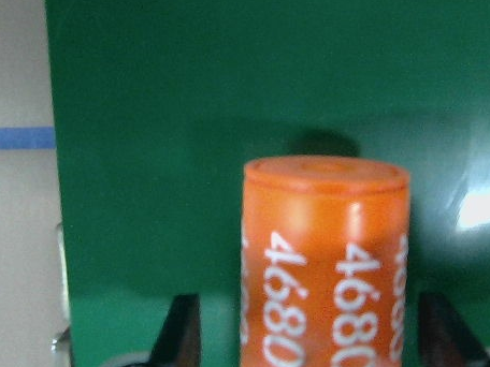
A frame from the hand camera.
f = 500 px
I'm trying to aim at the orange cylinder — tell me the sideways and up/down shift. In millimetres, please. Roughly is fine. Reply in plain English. Relative to where the gripper currently aims, the orange cylinder lies 1 mm to the right and 26 mm up.
